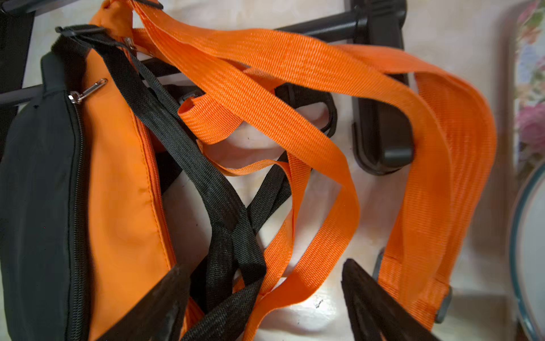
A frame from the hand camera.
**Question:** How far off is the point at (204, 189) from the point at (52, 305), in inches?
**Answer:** 5.5

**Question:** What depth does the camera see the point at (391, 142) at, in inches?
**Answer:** 5.3

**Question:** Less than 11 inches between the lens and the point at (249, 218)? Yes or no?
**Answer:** yes

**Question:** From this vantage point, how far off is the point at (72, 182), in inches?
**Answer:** 6.6

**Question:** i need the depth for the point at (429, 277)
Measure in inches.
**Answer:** 4.7

